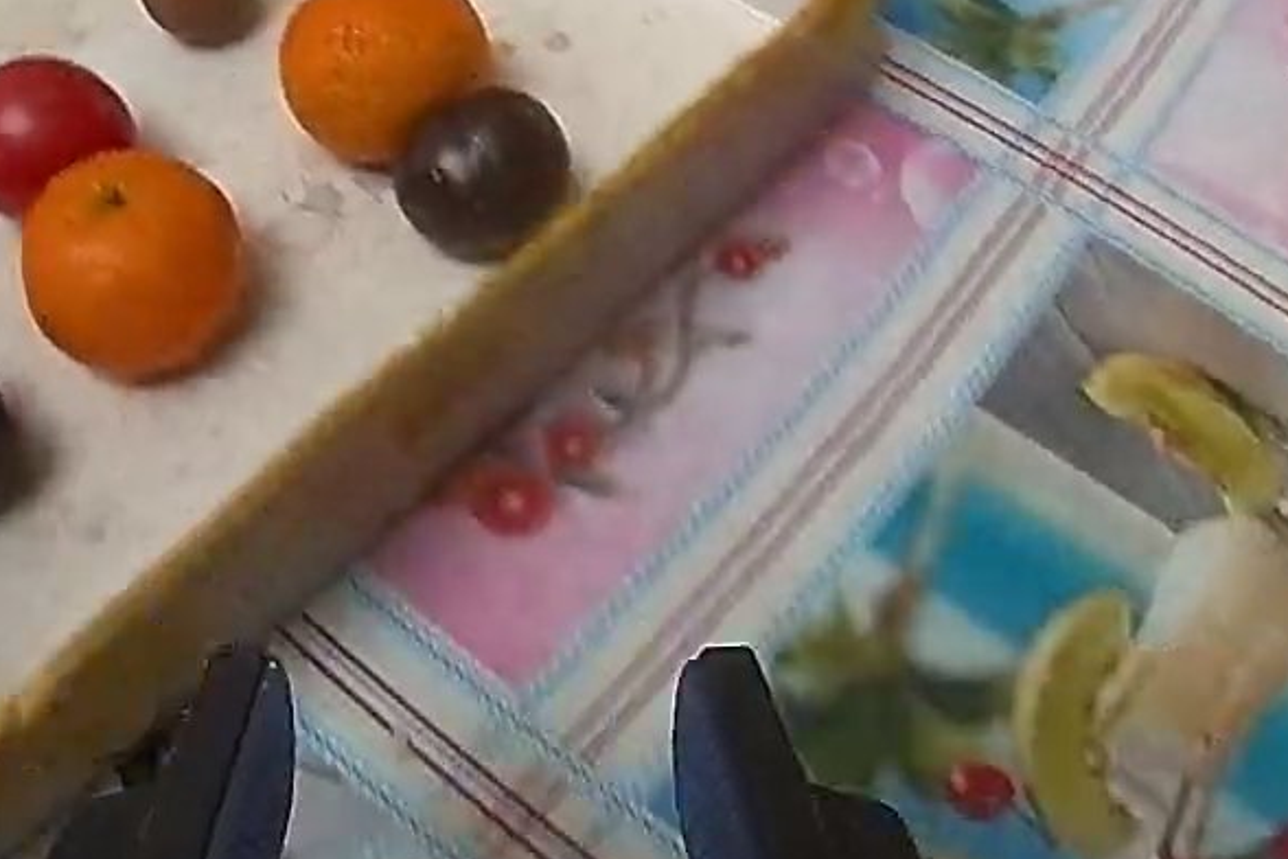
> Suppose a light puff of air blows the round brown fruit at x=483, y=172 slightly toward the camera's right. Do the round brown fruit at x=483, y=172 and the orange at x=130, y=250 end up closer together or further apart?
further apart
> If the orange at x=130, y=250 were mistakenly moved to exactly where the round brown fruit at x=483, y=172 is, would it shift to the right or left?
right
